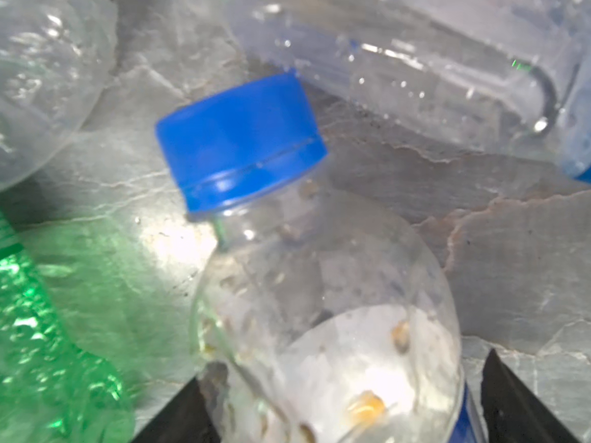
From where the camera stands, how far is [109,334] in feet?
0.437

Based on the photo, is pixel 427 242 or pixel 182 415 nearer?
pixel 182 415

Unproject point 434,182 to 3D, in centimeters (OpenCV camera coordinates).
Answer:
(4.4, -1.1, 10.1)

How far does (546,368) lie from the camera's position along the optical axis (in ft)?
0.389

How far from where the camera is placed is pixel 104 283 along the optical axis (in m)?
0.127

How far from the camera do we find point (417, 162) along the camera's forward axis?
9.9 cm

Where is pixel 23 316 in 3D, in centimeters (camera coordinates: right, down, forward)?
(-6.9, 2.2, 10.6)

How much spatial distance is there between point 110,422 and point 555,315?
5.80 inches

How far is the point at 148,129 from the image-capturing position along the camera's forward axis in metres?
0.107

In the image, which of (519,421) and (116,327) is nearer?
(519,421)

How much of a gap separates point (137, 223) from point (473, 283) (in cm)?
11.1

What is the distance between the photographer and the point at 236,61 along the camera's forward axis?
97 millimetres

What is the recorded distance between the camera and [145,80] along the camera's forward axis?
10.2 cm

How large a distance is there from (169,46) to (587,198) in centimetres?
13.3

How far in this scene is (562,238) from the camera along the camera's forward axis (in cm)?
10.1

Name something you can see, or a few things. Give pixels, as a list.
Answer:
- clear blue-capped bottle (325, 315)

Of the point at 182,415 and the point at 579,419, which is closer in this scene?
the point at 182,415

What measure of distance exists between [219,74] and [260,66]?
0.012m
